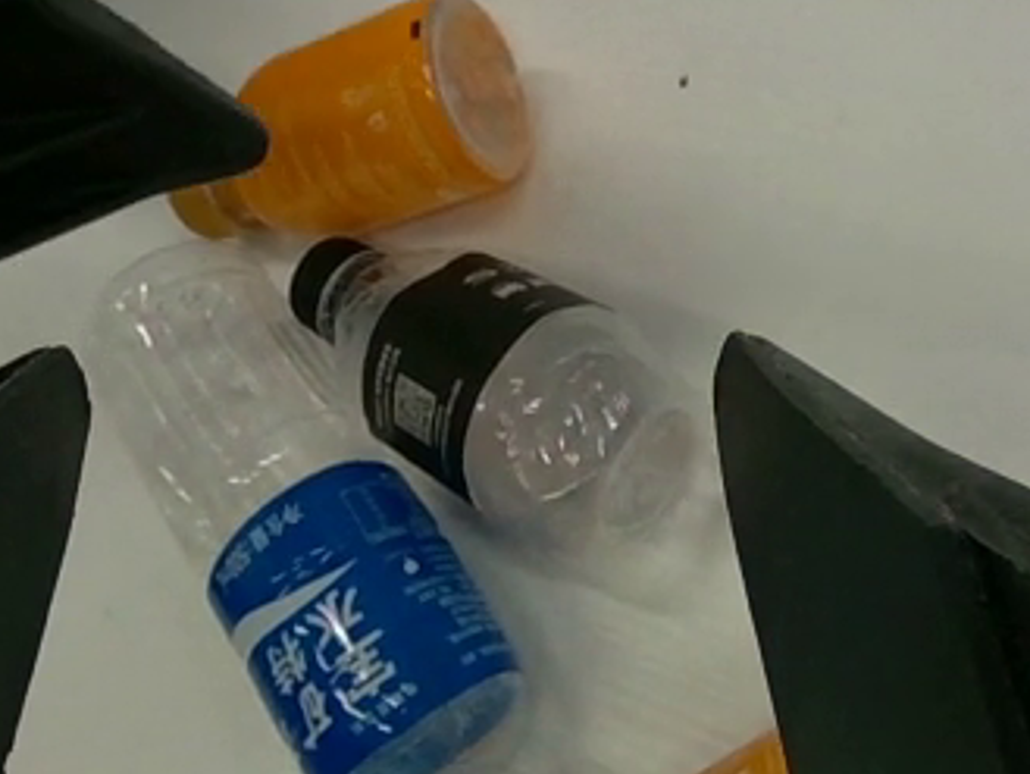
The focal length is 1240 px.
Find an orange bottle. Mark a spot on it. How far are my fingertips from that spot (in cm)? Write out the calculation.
Where the fingertips would meet: at (397, 373), depth ≈ 14.9 cm
Orange bottle: at (396, 117), depth ≈ 35.6 cm
Ahead = object depth − fingertip depth = 35.6 − 14.9 = 20.7 cm
Right of the fingertips ≈ -0.8 cm
Down from the fingertips ≈ -4.6 cm
Straight-line distance = √(ahead² + right² + down²) = √(20.7² + (-0.8)² + (-4.6)²) = 21.2 cm
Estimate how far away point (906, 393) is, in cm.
32.5
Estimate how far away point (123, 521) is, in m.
0.414
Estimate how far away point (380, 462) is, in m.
0.344
